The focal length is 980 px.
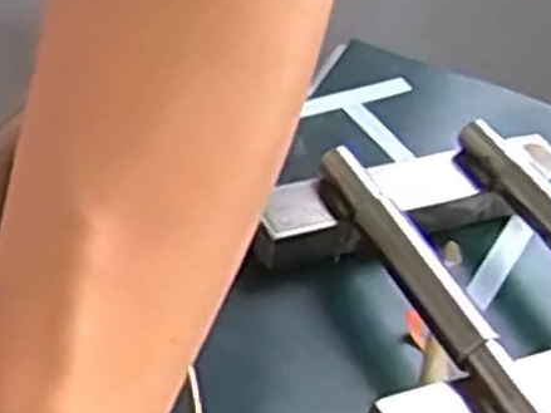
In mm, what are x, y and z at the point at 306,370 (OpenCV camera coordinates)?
(14, 81, 504)

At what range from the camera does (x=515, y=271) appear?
0.577 meters

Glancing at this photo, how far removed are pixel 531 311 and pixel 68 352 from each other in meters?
0.434

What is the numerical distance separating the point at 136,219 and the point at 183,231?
0.035 feet

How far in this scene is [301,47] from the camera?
0.219 metres

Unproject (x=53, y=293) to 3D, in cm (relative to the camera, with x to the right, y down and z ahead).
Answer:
(-4.2, 1.7, 18.6)

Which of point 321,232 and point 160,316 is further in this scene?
point 321,232

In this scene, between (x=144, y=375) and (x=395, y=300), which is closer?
(x=144, y=375)

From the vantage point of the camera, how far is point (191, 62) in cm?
20.8

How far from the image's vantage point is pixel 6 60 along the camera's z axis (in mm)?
1371

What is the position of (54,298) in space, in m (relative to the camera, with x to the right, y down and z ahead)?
(-0.042, 0.018, 0.185)

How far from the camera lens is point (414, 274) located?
501 millimetres

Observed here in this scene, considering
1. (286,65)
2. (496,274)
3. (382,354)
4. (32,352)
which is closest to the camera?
(32,352)

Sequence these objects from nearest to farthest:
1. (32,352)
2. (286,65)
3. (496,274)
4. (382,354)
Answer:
(32,352)
(286,65)
(382,354)
(496,274)

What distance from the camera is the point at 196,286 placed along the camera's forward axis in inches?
7.92

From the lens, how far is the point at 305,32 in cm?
22.0

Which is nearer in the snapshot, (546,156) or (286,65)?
(286,65)

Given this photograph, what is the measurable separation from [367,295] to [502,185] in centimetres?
9.8

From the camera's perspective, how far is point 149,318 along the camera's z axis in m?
0.194

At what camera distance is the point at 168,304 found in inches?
7.75

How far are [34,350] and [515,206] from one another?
421mm

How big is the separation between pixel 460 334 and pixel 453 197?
0.135m

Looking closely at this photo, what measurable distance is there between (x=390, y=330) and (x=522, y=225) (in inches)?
3.84
